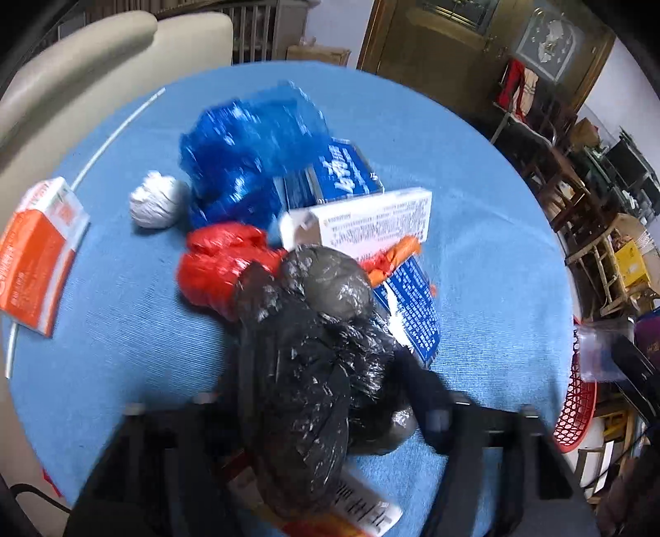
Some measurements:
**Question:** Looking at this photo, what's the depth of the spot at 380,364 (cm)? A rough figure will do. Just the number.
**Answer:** 9

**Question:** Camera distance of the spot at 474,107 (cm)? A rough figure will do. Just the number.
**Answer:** 179

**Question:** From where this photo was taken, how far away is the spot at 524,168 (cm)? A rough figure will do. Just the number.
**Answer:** 151

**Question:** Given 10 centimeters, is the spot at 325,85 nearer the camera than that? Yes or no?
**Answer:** no

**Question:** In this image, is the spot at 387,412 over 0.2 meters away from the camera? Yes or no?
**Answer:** no

